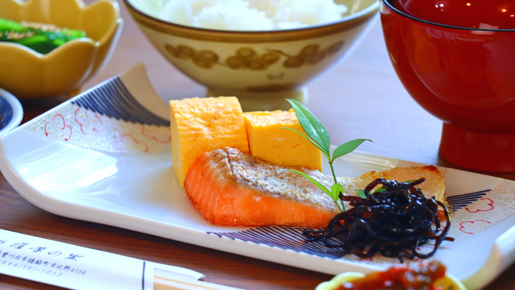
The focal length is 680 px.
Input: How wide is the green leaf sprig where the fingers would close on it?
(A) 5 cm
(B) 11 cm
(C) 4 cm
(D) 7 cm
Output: (C)
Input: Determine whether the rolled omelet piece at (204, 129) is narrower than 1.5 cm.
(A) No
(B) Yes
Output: (A)
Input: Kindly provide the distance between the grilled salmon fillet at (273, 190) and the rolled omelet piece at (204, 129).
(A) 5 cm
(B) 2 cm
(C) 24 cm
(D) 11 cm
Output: (A)
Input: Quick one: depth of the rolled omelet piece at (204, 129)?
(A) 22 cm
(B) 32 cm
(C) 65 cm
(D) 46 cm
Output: (B)
